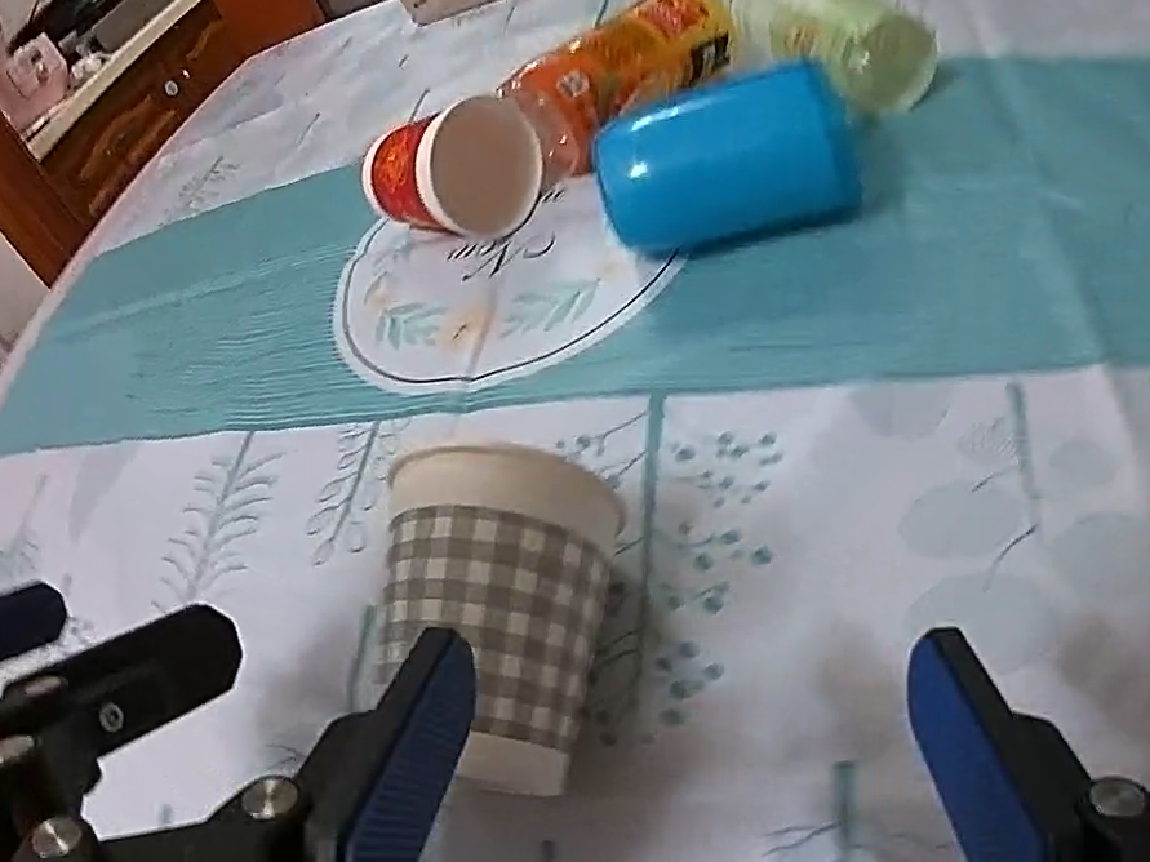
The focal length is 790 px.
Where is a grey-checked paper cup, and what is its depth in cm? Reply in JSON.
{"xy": [505, 536], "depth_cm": 19.2}
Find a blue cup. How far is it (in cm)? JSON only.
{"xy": [741, 158], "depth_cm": 29.0}
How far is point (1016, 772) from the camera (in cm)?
8.1
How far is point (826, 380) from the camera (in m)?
0.274
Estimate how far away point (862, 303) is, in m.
0.290
